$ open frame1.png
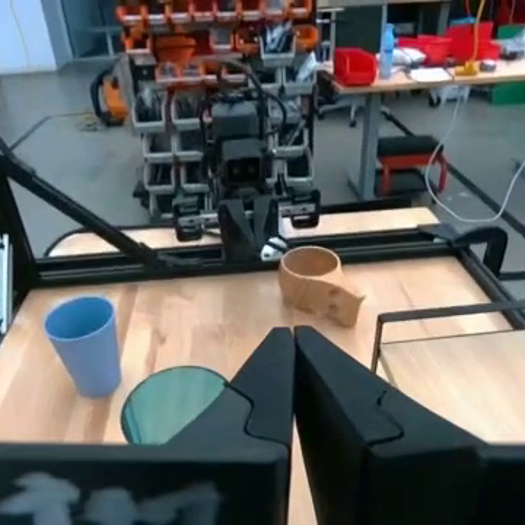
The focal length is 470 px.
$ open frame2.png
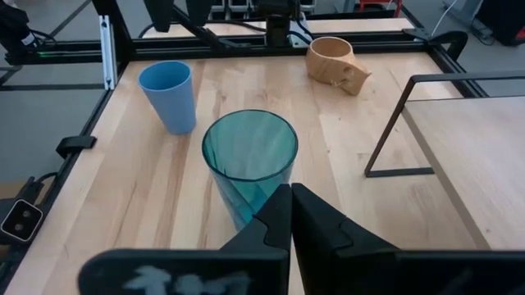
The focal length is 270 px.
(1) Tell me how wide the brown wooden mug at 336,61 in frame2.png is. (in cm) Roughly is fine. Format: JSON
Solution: {"result_cm": 13}
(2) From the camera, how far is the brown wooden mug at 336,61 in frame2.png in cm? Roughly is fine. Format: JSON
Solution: {"result_cm": 51}
